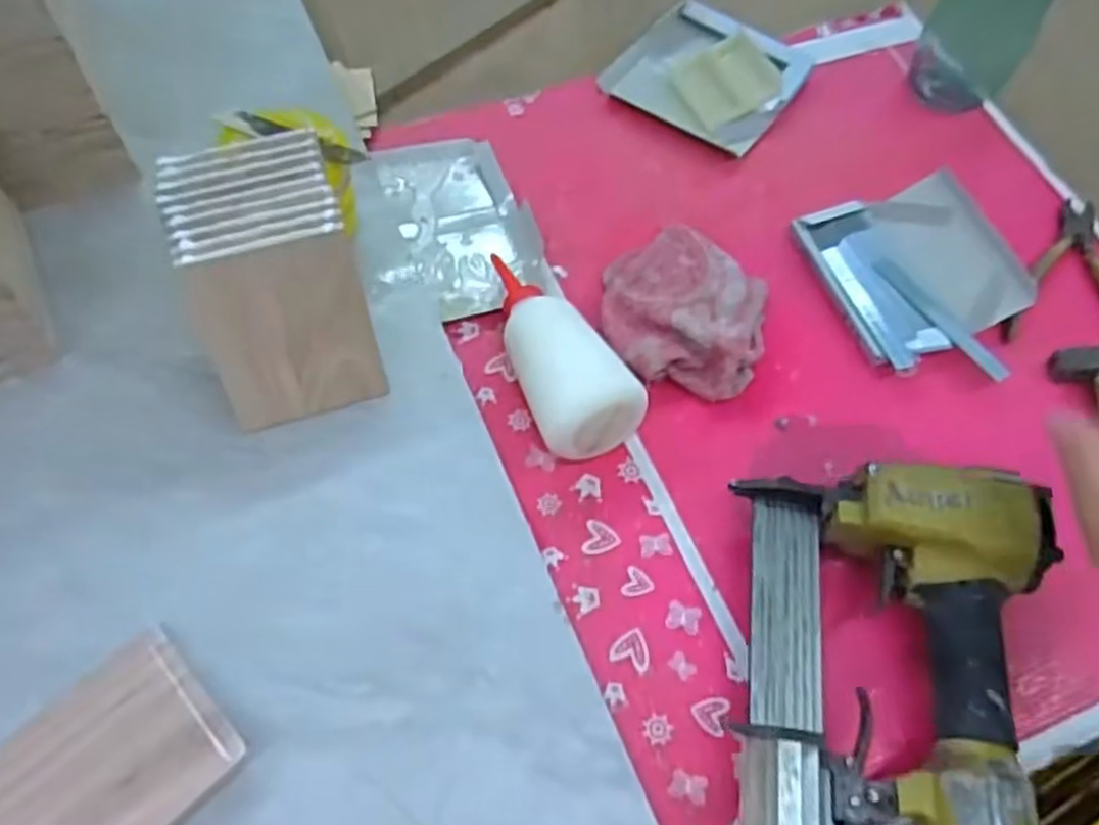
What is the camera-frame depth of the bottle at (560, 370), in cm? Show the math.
Edge pixels: (494, 254), (589, 460)
Real size parallel to the image plane: about 14.4 cm
Apparent size = sqrt((589 - 494)^2 + (460 - 254)^2) = 227 px
Focal length: about 810 px
Depth = focal length * real size / apparent size = 810 * 14.4 / 227 = 51.4 cm
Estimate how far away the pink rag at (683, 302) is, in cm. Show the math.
Edge pixels: (692, 228), (693, 394)
Real size parallel to the image plane: about 11.1 cm
Apparent size = sqrt((693 - 692)^2 + (394 - 228)^2) = 166 px
Depth = focal length * real size / apparent size = 810 * 11.1 / 166 = 54.2 cm
